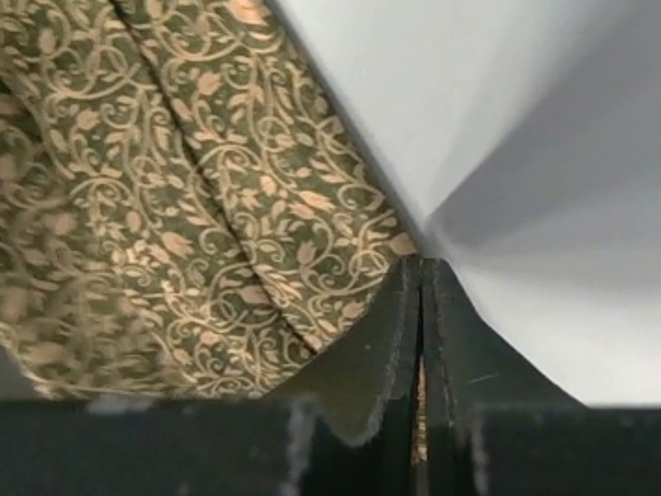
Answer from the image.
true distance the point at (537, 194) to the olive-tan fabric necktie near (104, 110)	4 in
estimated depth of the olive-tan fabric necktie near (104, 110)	6 in
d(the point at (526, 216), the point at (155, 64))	3 in
